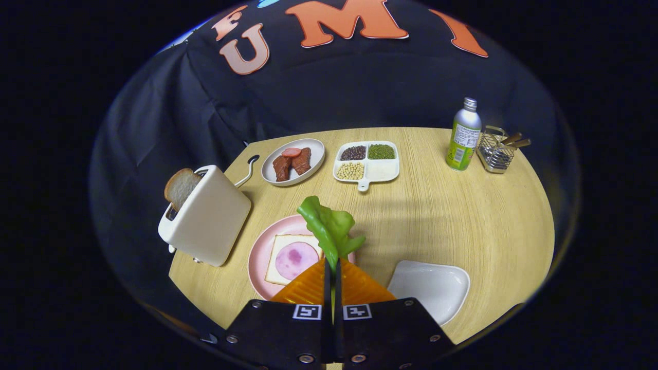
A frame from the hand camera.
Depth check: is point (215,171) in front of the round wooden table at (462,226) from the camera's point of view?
no
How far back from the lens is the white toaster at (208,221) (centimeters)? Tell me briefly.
The white toaster at (208,221) sits 27.2 cm from the camera.
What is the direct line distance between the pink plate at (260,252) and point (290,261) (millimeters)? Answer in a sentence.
In the real scene, the pink plate at (260,252) and point (290,261) are separated by 83 mm, point to point.
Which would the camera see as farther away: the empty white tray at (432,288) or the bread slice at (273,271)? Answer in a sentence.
Between the bread slice at (273,271) and the empty white tray at (432,288), the one that lies farther from the camera is the bread slice.
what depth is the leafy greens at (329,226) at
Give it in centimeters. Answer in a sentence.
Along the camera's viewing axis, the leafy greens at (329,226) is 15.5 cm out.
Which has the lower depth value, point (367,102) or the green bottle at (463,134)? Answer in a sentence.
When point (367,102) and the green bottle at (463,134) are compared by distance to the camera, the closer is the green bottle at (463,134).
